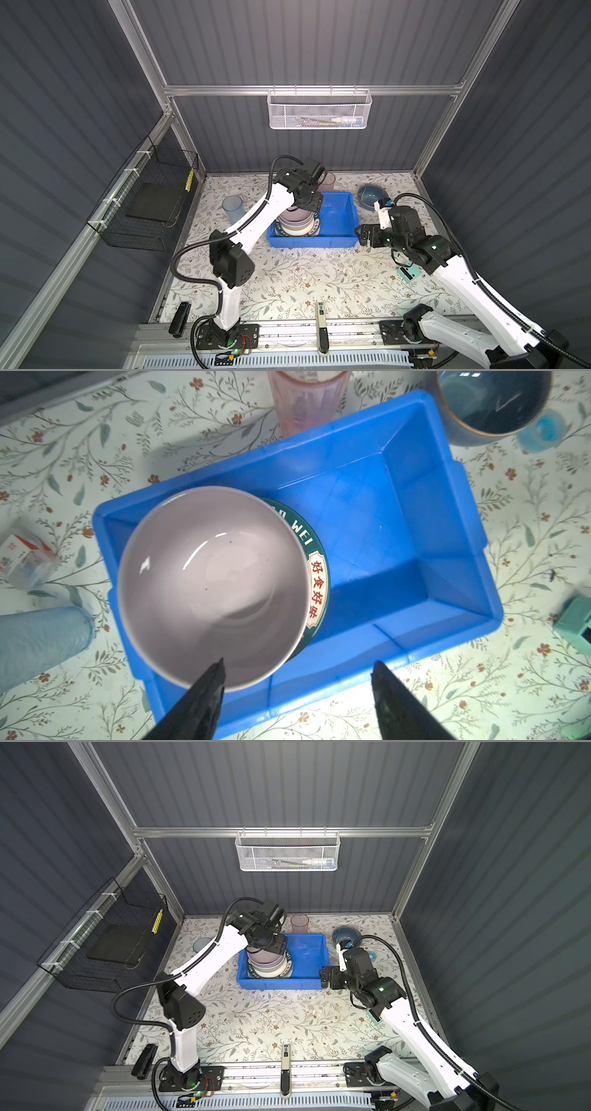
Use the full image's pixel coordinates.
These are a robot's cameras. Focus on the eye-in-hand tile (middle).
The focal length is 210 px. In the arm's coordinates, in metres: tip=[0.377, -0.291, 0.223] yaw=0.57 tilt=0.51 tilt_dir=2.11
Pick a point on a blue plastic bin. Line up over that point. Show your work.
Blue plastic bin: at (399, 562)
Spot straight below the gripper: (292, 624)
Error right in the picture: about 0.156 m
Error up in the picture: about 0.049 m
Picture right, in the arm's axes = (cos(yaw), sin(yaw)) = (cos(0.57), sin(0.57)) = (0.842, 0.540)
Picture up, in the arm's axes = (-sin(yaw), cos(yaw)) = (-0.540, 0.842)
Move = error right * picture right + error up * picture up = 0.156 * (0.842, 0.540) + 0.049 * (-0.540, 0.842) = (0.105, 0.125) m
Target = tip + move = (0.377, -0.291) + (0.105, 0.125) = (0.482, -0.166) m
Length of the move = sqrt(0.105^2 + 0.125^2) = 0.163 m
Lined up before the move (within 0.02 m)? 0.163 >= 0.02, so no
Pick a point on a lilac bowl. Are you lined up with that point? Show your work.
Lilac bowl: at (211, 587)
Spot straight below the gripper: (292, 624)
Error right in the picture: about -0.086 m
Error up in the picture: about 0.025 m
Picture right, in the arm's axes = (cos(yaw), sin(yaw)) = (cos(0.57), sin(0.57)) = (0.842, 0.540)
Picture up, in the arm's axes = (-sin(yaw), cos(yaw)) = (-0.540, 0.842)
Move = error right * picture right + error up * picture up = -0.086 * (0.842, 0.540) + 0.025 * (-0.540, 0.842) = (-0.086, -0.025) m
Target = tip + move = (0.377, -0.291) + (-0.086, -0.025) = (0.291, -0.316) m
Length of the move = sqrt((-0.086)^2 + (-0.025)^2) = 0.090 m
Lined up (within 0.02 m)? 0.090 >= 0.02, so no
